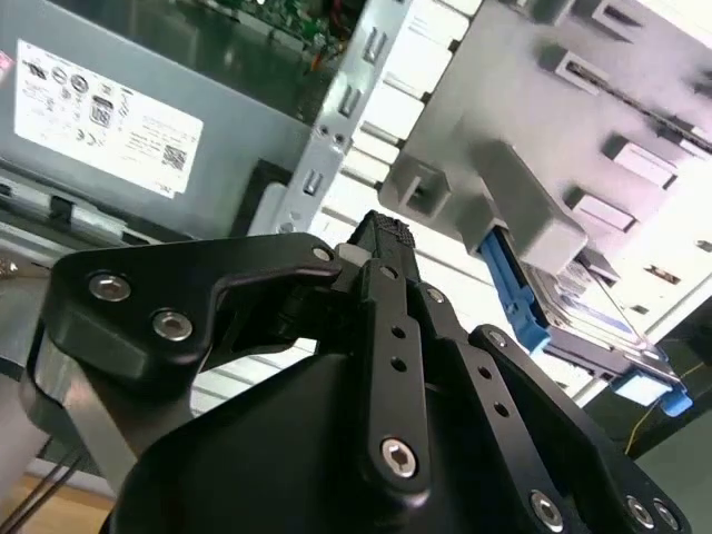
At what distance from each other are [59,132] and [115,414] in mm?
184

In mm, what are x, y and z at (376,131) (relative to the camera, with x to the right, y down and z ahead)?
(18, -106, 350)

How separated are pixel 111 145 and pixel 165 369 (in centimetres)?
17.1

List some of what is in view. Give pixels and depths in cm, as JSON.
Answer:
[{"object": "fixture", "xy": [524, 201], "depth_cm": 26.3}, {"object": "disk", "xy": [591, 323], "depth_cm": 27.1}]

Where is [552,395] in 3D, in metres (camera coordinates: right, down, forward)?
(0.046, 0.030, 0.101)

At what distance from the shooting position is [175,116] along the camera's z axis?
19.2cm

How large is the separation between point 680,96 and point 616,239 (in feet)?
0.393

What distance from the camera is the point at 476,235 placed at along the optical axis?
0.352 m

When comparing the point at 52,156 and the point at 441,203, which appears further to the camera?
the point at 441,203

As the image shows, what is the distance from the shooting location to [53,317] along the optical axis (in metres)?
0.068

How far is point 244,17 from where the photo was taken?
292 mm

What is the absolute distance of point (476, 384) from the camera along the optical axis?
0.088m

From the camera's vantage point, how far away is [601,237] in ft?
1.246

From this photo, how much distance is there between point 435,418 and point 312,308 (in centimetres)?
3.9

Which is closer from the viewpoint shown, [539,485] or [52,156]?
[539,485]

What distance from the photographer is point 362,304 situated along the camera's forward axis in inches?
4.03

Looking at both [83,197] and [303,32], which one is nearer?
[83,197]

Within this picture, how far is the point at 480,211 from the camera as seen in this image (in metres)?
0.360
